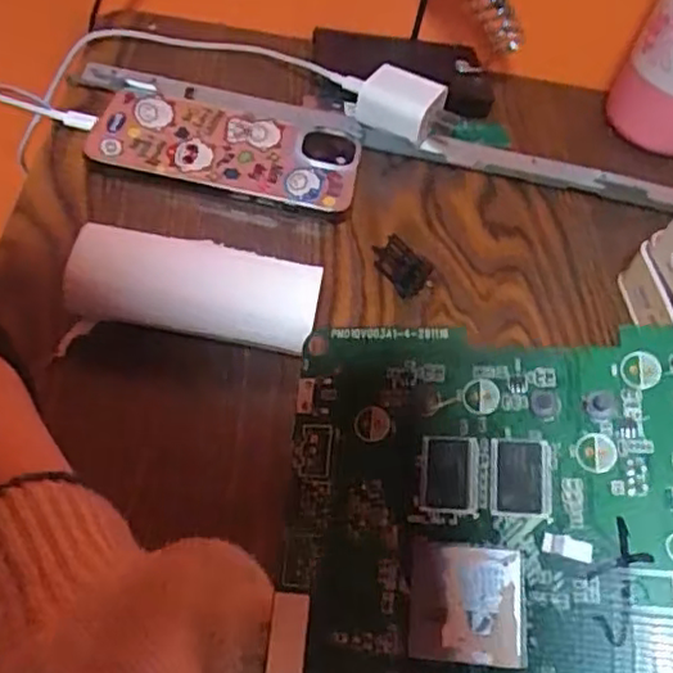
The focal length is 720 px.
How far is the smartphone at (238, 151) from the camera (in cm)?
41.3
